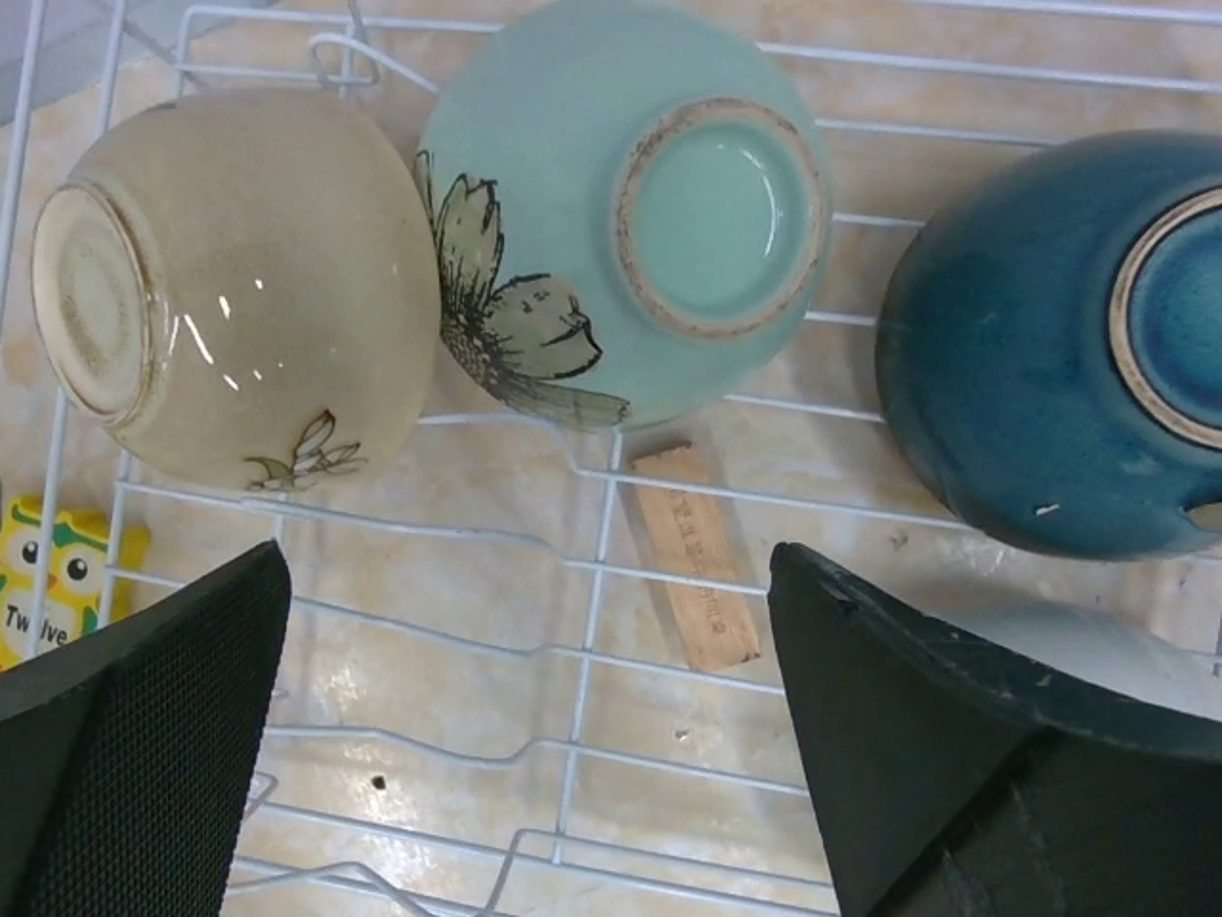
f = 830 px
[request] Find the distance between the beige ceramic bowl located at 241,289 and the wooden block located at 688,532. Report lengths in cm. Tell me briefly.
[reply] I'd say 16.1 centimetres.
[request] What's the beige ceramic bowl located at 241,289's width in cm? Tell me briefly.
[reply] Something like 10.6 centimetres.
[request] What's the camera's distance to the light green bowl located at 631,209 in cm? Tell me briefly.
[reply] About 17.5 centimetres.
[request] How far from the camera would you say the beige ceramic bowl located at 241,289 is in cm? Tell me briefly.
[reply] Its depth is about 18.7 centimetres.
